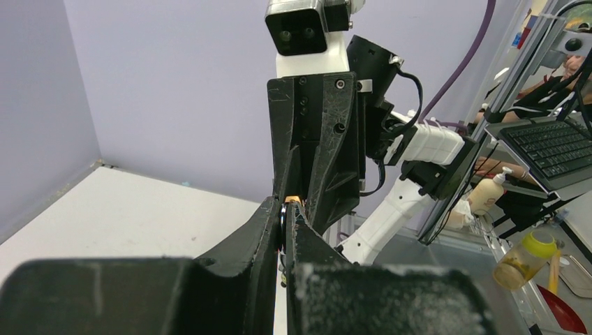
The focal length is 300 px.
Operator: What's the camera depth reading for point <105, 24> in inches?
Robot: 28.8 in
Operator: Now find how far point <83, 38> is from point <105, 24>. Give it in inches.
Robot: 3.2 in
Operator: Work out whether point <281, 140> or point <563, 277> is the more distant one.
Robot: Point <563, 277>
Operator: Say the depth of point <83, 38>. Give it in inches.
Robot: 29.9 in
Operator: How far does the camera sit from point <312, 26> in inches?
Robot: 8.4 in
